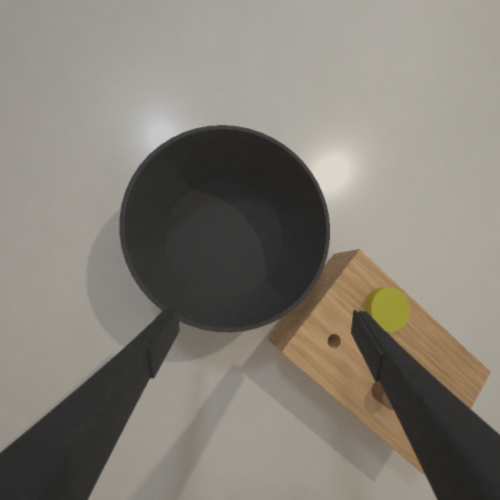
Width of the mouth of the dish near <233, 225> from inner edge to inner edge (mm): 107 mm
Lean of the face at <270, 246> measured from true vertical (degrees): 90°
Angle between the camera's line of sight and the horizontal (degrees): 79°
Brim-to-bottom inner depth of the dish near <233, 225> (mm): 47 mm
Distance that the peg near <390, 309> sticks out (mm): 8 mm
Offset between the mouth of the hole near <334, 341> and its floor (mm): 12 mm
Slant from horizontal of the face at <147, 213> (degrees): 73°
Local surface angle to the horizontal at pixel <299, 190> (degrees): 81°
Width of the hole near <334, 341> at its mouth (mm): 9 mm
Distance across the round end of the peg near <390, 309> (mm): 27 mm
